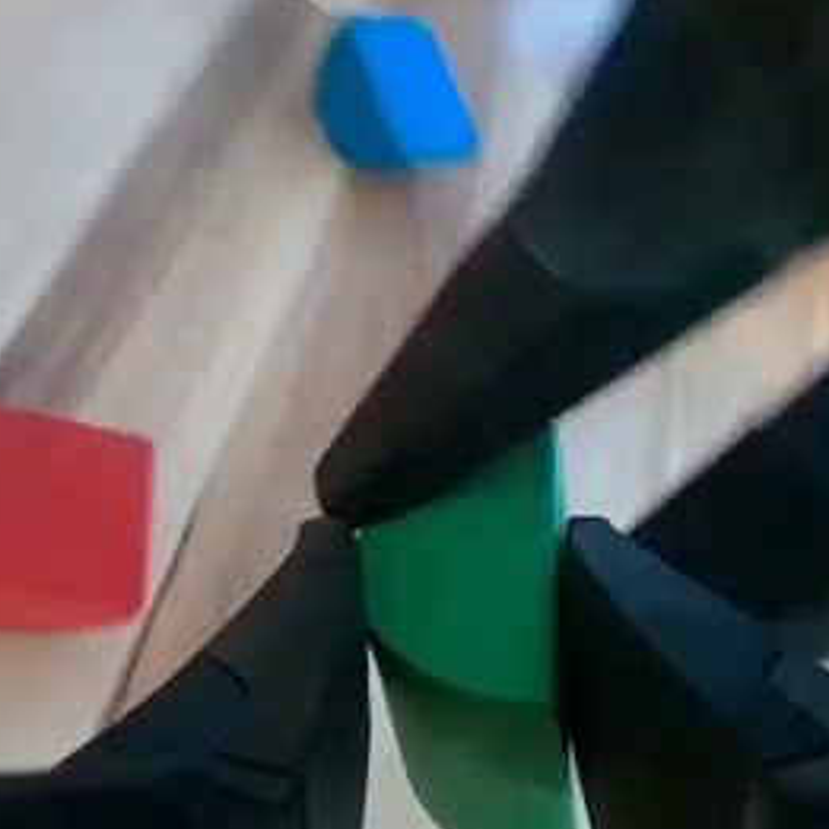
<question>Switching this landscape shot to portrait by rotating it 90 degrees to the left, is the red block at pixel x=14, y=547 below or above the green block at pixel x=478, y=748?</question>
<answer>below</answer>
<question>Which direction, left or right from the camera's perspective, does the green block at pixel x=478, y=748 travel if someone pushes it directly away from the red block at pixel x=14, y=547?</question>
<answer>right</answer>
<question>Suppose a sound pulse were emitted from the camera. Which would it hit sooner, the red block at pixel x=14, y=547 or the blue block at pixel x=389, y=100?</question>
<answer>the red block</answer>
<question>Would the blue block at pixel x=389, y=100 need a longer hook than the green block at pixel x=478, y=748 to pull it in to the camera?</question>
<answer>yes</answer>
